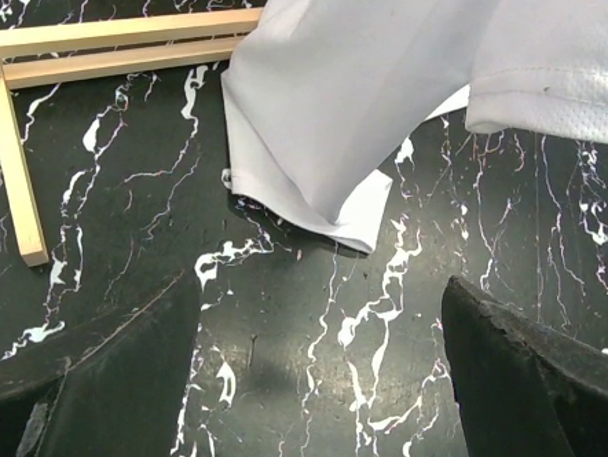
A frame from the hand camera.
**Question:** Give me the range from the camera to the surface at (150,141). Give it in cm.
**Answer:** 39.1cm

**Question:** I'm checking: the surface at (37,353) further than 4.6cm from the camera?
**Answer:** Yes

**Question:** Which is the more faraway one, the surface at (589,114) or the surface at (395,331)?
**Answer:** The surface at (395,331)

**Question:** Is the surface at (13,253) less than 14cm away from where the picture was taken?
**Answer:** No

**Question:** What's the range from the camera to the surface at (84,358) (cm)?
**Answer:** 8.8cm

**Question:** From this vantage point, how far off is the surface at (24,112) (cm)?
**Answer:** 37.6cm

